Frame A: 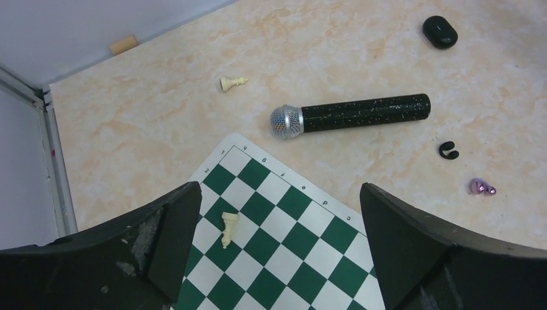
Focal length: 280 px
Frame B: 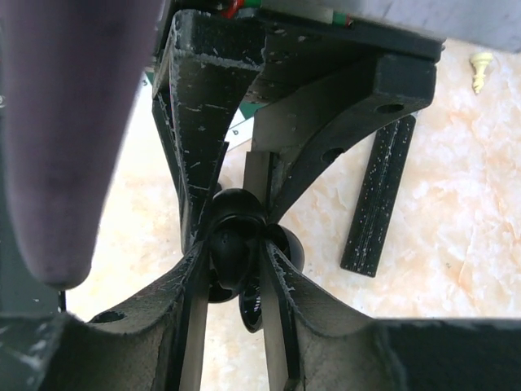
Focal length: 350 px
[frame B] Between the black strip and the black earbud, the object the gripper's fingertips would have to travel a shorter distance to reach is the black earbud.
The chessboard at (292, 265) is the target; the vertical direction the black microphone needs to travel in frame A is down.
